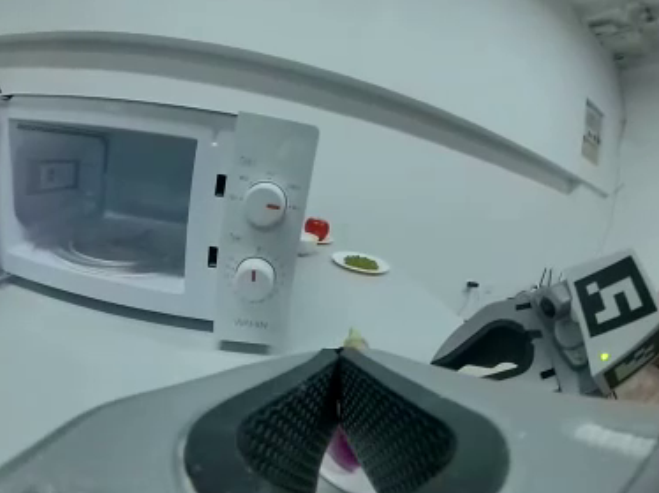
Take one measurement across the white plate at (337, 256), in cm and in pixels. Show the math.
True size ≈ 15.9 cm
Opposite edges: (331, 257), (390, 268)
Size in the image = √((390 − 331)² + (268 − 257)²) = 60 px
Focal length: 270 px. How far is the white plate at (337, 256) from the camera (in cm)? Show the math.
Depth = focal length × true size / size in the image = 270 × 15.9 / 60 = 71.5 cm
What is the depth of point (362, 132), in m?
1.425
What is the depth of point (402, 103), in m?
1.415
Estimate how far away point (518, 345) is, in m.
0.214
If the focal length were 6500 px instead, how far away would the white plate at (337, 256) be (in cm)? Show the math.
Depth = focal length × true size / size in the image = 6500 × 15.9 / 60 = 1722.5 cm
